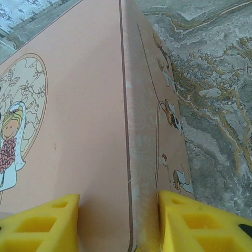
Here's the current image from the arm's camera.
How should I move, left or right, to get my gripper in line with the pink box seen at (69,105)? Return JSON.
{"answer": "left"}
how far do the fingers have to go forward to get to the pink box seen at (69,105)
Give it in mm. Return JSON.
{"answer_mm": 45}
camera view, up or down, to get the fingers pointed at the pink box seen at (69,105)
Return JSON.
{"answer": "up"}
